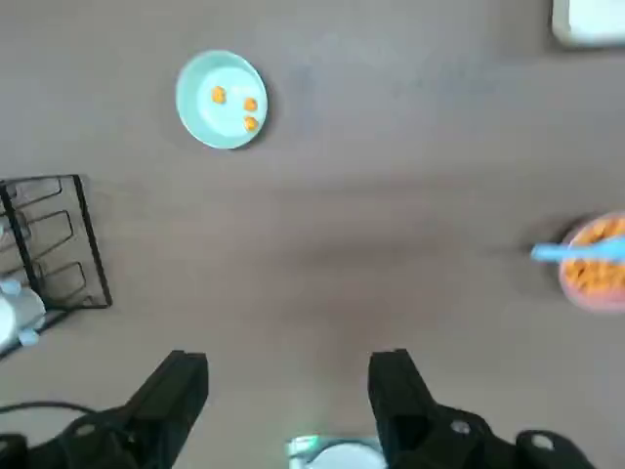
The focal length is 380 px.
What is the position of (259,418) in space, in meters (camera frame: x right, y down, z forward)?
(-0.105, 0.335, 0.699)

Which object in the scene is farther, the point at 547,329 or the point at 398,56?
the point at 547,329

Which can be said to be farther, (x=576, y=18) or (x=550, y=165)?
(x=550, y=165)

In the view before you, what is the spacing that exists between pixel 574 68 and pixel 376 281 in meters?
0.389

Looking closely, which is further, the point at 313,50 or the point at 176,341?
the point at 176,341

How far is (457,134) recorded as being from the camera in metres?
0.517

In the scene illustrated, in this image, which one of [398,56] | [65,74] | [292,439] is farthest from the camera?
[292,439]

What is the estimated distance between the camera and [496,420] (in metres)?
0.658

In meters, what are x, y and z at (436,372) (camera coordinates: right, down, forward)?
(0.204, 0.227, 0.637)

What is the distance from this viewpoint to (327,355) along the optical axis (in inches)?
25.33

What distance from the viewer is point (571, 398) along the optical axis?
0.631 meters

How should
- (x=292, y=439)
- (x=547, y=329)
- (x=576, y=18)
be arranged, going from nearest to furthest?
(x=576, y=18) → (x=547, y=329) → (x=292, y=439)

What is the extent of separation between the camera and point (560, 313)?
586mm

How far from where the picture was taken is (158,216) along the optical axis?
59.0 centimetres

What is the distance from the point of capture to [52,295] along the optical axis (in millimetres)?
649

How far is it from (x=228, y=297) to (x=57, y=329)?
0.331m

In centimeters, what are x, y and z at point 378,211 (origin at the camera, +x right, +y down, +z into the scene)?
(9.3, -4.0, 56.0)

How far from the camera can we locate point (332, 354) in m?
0.642

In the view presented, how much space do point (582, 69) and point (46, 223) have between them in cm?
81.3

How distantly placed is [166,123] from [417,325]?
495mm

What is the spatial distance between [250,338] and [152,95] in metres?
0.409

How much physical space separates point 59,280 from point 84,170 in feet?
0.671

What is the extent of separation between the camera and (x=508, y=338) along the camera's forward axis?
606 millimetres
